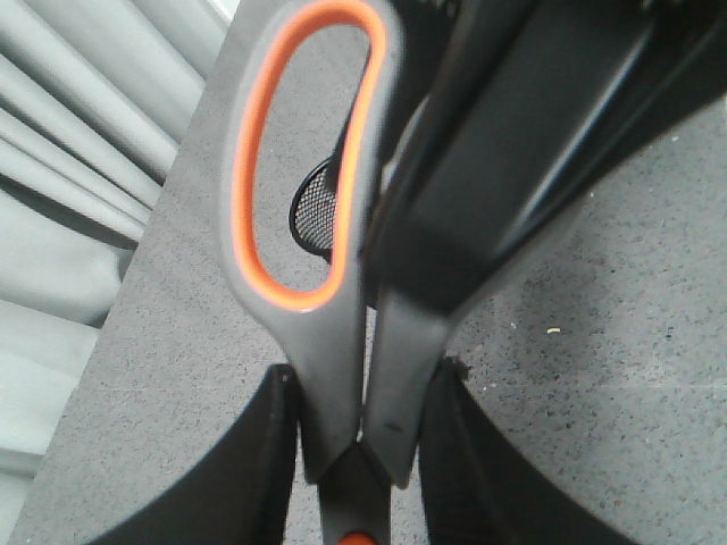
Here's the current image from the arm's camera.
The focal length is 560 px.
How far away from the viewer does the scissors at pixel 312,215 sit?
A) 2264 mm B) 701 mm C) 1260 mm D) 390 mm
D

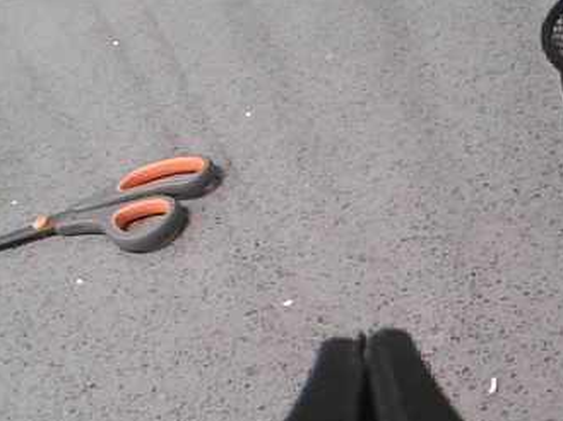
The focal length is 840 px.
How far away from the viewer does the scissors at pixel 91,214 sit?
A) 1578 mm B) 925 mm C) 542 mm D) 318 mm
C

